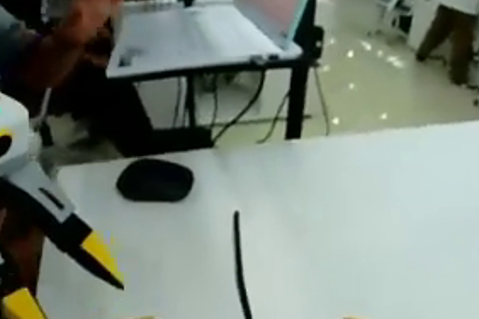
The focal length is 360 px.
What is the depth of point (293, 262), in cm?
36.9
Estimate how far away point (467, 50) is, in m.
2.85
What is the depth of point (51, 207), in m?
0.25
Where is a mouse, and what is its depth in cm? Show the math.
Location: (148, 179)
Edge pixels: (118, 179), (192, 179)
Size in pixels = 192 - 118 = 74 px
Real size: about 9.9 cm
Depth = focal length * real size / size in pixels = 360 * 9.9 / 74 = 48.2 cm
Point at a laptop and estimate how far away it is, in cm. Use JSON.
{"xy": [250, 29], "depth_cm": 57.7}
